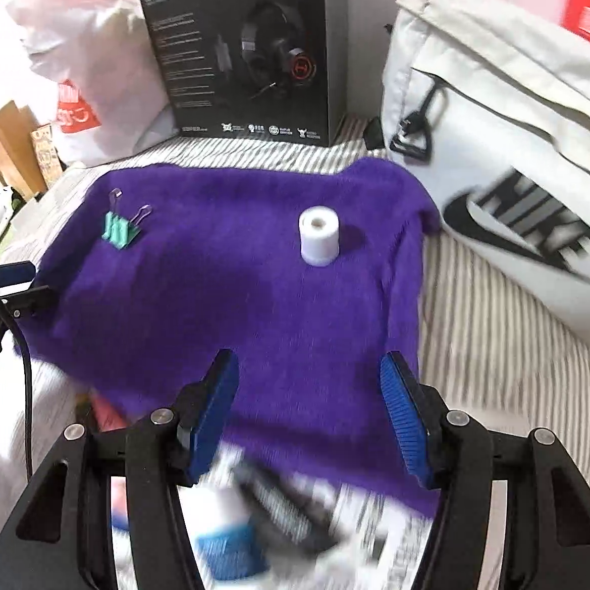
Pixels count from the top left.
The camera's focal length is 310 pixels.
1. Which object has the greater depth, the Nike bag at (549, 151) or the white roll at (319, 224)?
the white roll
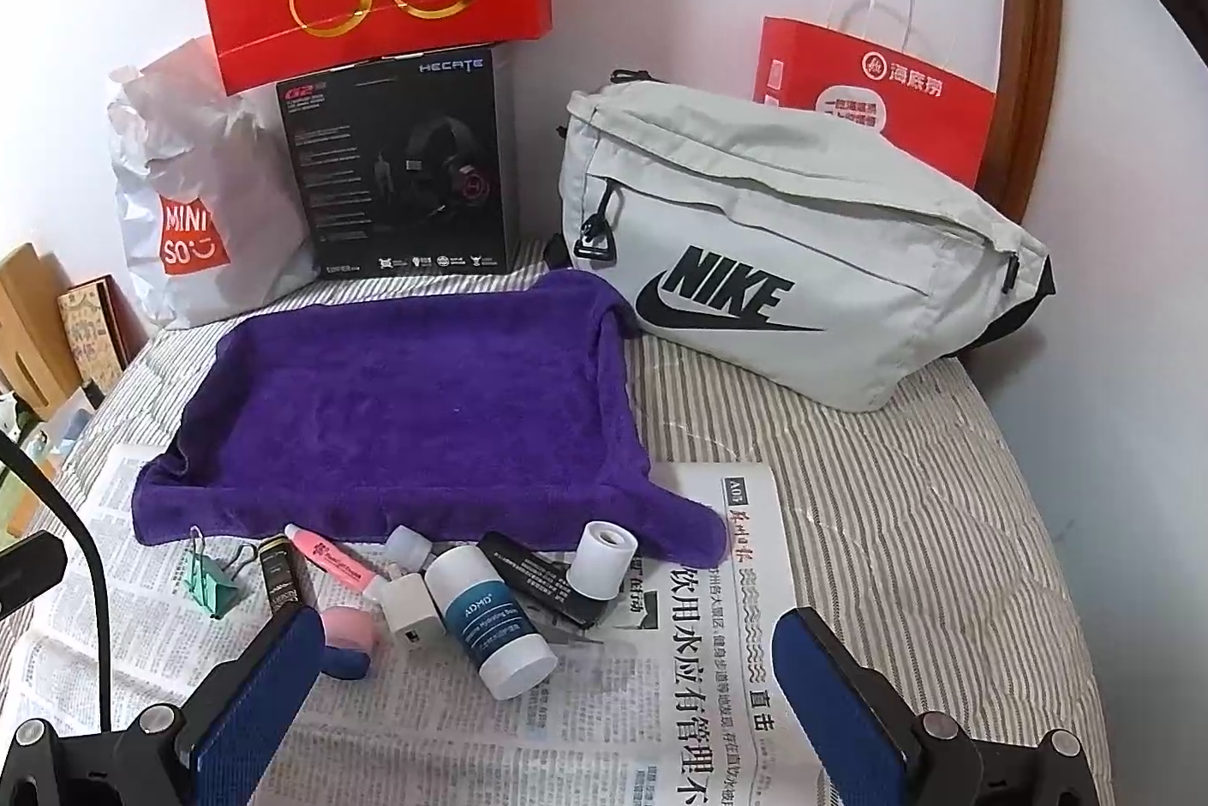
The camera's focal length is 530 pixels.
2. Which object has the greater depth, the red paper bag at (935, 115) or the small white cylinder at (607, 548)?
the red paper bag
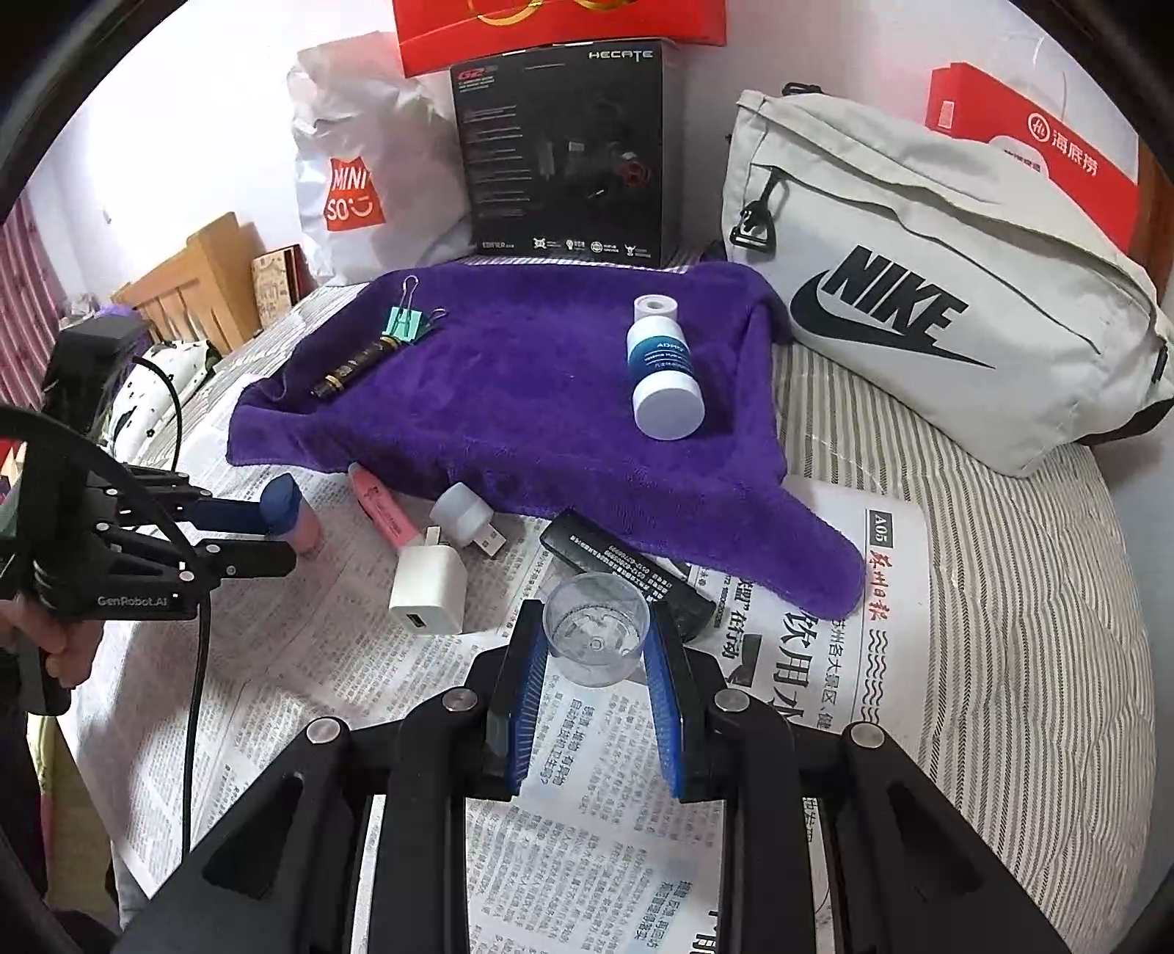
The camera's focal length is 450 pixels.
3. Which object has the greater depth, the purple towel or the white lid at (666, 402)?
the purple towel
